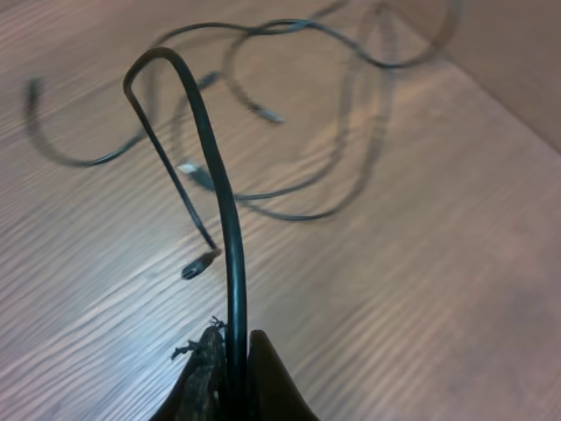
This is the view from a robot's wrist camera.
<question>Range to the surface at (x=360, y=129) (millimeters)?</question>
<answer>Roughly 455 millimeters from the viewpoint.</answer>
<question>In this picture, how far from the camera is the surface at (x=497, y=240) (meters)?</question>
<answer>About 0.432 meters from the camera.</answer>
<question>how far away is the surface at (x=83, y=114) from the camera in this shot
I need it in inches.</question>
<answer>It's 16.0 inches away.</answer>
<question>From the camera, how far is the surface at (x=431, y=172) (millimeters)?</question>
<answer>Maybe 449 millimeters.</answer>
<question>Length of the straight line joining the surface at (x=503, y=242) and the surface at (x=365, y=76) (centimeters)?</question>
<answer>Around 24.8 centimeters, point to point.</answer>
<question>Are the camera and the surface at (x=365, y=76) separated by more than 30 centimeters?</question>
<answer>yes</answer>
